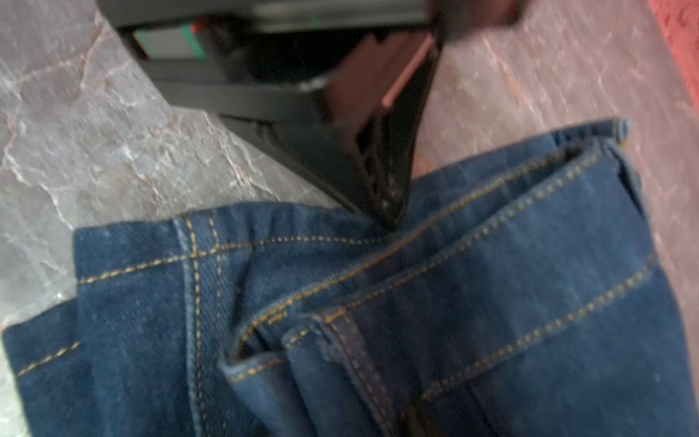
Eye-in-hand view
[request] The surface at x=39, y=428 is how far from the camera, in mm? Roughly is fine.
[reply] ~87 mm
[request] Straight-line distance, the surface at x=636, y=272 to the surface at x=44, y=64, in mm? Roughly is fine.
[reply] ~213 mm
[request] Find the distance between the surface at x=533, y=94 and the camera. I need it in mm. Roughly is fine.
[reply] ~223 mm
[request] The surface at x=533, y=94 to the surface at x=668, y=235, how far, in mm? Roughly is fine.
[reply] ~158 mm
